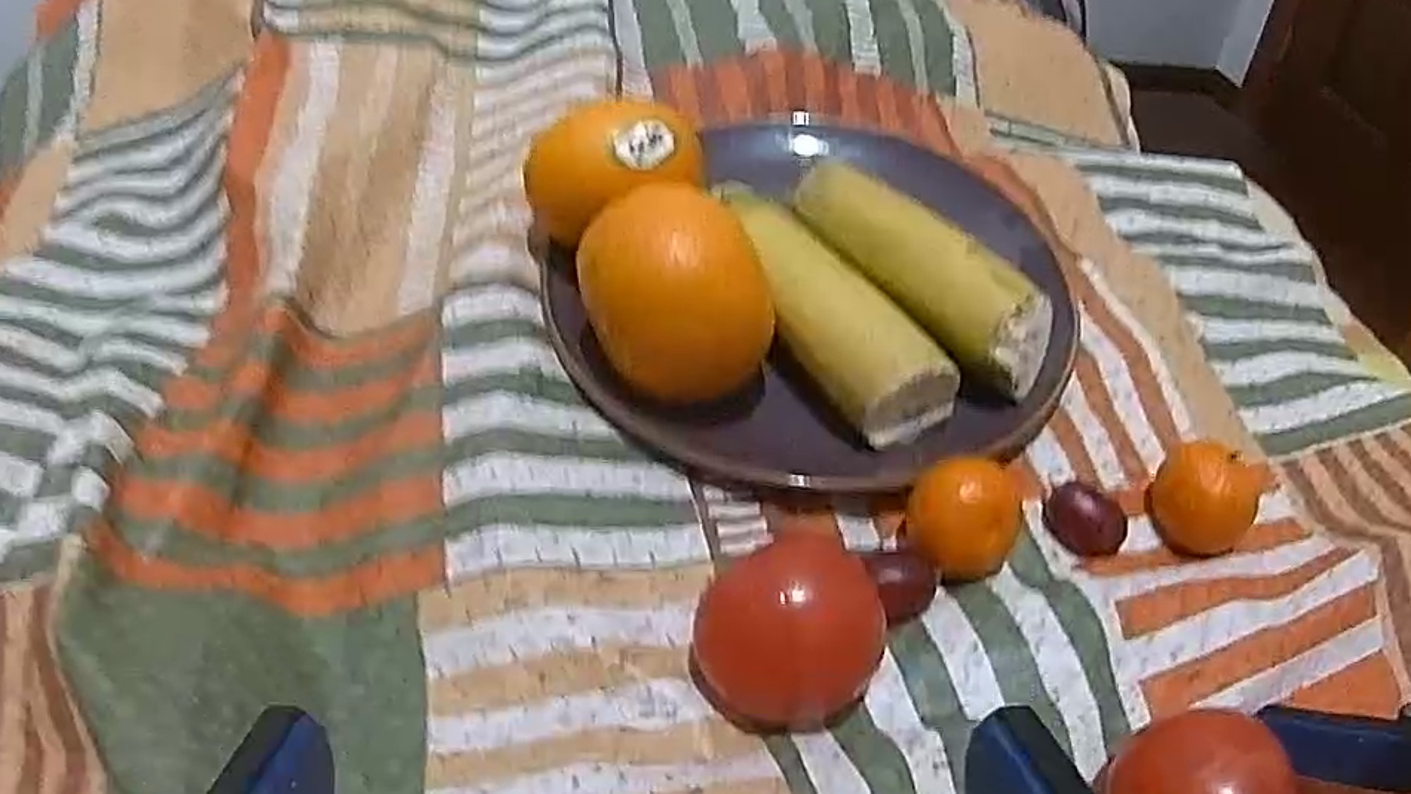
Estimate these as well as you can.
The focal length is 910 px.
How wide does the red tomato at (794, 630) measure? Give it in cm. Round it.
roughly 5cm
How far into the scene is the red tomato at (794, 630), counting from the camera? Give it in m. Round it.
roughly 0.20m
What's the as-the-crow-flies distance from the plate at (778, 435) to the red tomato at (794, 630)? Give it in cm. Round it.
roughly 9cm
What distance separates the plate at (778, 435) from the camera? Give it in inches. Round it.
roughly 11in
